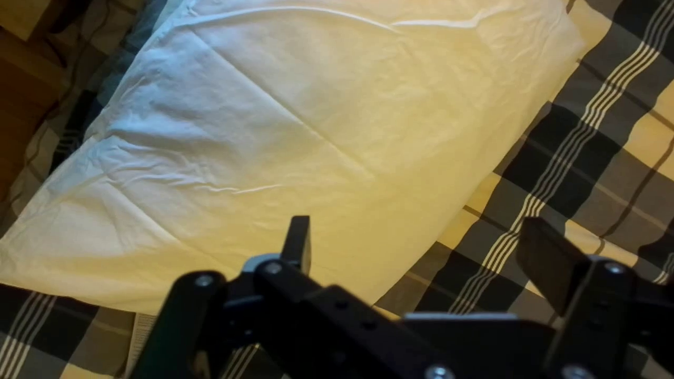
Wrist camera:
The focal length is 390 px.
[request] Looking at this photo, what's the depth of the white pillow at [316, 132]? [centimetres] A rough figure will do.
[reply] Depth: 40 centimetres.
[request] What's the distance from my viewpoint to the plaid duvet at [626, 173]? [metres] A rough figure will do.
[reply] Maybe 0.70 metres.
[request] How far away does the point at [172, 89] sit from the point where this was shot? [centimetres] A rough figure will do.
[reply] About 37 centimetres.
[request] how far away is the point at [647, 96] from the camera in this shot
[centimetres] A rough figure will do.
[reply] Its depth is about 68 centimetres.
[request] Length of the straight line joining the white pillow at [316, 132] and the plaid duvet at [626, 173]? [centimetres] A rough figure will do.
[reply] Just about 61 centimetres.
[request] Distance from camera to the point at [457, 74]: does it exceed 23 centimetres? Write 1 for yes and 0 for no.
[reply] 1
